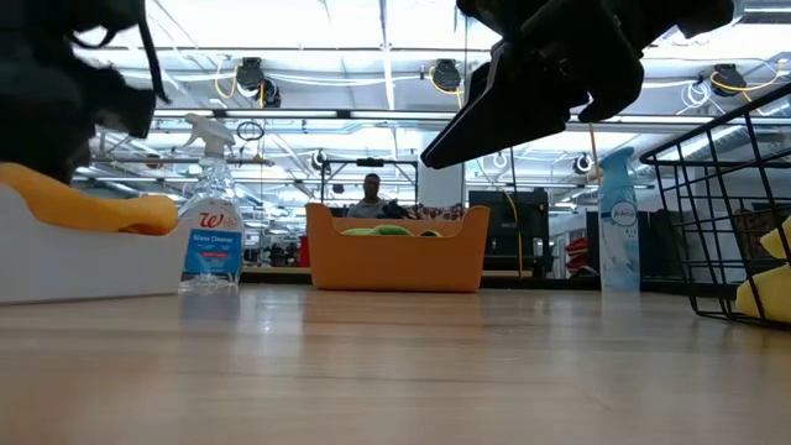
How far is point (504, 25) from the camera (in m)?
0.28
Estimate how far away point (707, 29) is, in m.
0.27
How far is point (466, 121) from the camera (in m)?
0.24
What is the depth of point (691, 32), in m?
0.28
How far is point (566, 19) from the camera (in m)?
0.18
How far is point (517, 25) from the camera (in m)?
0.27
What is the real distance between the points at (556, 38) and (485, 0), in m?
0.10
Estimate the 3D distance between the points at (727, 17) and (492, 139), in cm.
17.2
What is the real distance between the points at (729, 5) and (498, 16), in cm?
14.3
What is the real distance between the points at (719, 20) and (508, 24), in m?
0.13
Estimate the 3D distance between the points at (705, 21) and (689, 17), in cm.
1.2
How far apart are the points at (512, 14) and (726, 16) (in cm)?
13.6
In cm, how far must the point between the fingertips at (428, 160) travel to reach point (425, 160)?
2.1
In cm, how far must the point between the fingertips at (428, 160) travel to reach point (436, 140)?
2.7
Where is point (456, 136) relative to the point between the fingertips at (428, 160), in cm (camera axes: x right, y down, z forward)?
1.5, -0.9, -3.2
